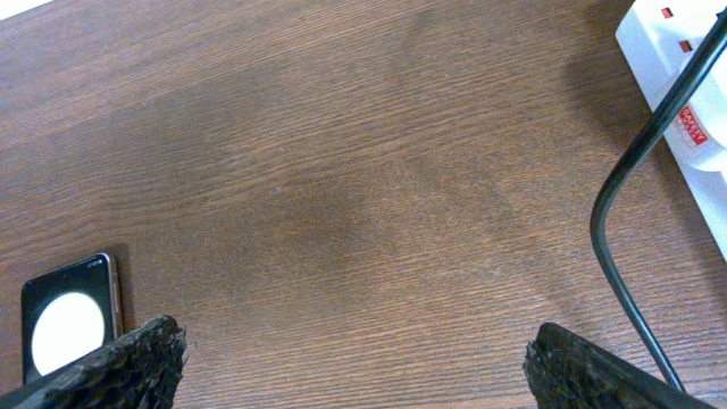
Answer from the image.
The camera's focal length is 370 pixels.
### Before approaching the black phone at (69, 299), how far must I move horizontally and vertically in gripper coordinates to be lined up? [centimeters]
In the gripper's own frame, pointing the fingers straight at the black phone at (69, 299) calls for a shift of 20 cm to the left and 9 cm down.

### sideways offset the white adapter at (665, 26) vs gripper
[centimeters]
Compared with the fingertips, the white adapter at (665, 26) sits off to the side by 16 cm to the right.

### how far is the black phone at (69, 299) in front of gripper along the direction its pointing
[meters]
For the fingertips to be even with the black phone at (69, 299), the arm must advance 0.12 m.

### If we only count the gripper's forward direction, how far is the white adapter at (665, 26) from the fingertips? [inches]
Looking down the gripper's axis, the fingertips are behind the white adapter at (665, 26) by 6 in.

